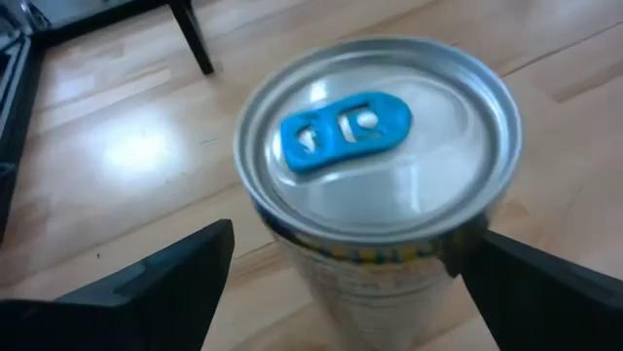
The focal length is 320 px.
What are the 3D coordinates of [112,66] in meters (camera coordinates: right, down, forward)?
(-0.232, -0.128, 0.359)

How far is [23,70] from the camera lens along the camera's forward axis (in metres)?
0.365

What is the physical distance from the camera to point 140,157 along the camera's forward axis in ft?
0.857

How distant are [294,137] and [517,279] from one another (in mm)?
64

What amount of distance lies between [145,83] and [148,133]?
8.0 centimetres

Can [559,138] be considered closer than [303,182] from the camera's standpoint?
No

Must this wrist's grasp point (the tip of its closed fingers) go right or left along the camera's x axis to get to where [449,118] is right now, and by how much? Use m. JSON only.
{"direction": "right", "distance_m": 0.020}

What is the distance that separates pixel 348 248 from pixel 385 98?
0.035m

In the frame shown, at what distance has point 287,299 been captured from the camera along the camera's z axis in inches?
6.85

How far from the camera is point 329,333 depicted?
0.527 feet

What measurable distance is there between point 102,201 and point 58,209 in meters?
0.038

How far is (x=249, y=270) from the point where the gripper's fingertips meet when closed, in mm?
99

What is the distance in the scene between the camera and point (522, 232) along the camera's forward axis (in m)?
0.172

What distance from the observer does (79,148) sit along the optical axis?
284 mm

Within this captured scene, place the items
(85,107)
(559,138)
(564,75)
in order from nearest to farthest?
(559,138) < (564,75) < (85,107)

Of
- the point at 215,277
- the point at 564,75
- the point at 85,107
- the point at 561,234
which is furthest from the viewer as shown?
the point at 85,107

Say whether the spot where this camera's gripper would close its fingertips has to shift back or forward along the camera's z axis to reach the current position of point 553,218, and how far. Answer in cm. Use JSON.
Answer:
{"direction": "forward", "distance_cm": 6.3}

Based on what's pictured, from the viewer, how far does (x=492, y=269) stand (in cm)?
8.5

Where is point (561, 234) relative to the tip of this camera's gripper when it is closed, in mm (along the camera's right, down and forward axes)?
(122, 11, 58)

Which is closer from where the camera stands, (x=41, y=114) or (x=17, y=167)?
(x=17, y=167)

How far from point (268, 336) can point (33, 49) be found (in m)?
0.483

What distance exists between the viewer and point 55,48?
41.8cm

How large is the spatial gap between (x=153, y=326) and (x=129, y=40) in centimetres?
43.1

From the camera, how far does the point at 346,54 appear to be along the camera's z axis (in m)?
0.082

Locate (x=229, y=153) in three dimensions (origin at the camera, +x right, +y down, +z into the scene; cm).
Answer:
(-6.6, -2.0, 24.5)

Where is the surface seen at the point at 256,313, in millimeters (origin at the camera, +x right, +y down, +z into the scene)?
(-32, 74, 173)

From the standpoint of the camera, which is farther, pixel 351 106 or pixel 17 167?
pixel 17 167
